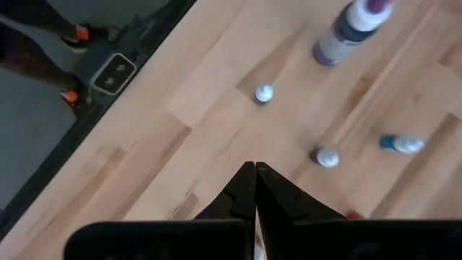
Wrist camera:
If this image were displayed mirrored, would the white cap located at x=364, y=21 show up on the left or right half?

Left.

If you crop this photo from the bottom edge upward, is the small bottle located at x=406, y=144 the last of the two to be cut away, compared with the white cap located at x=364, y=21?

No.

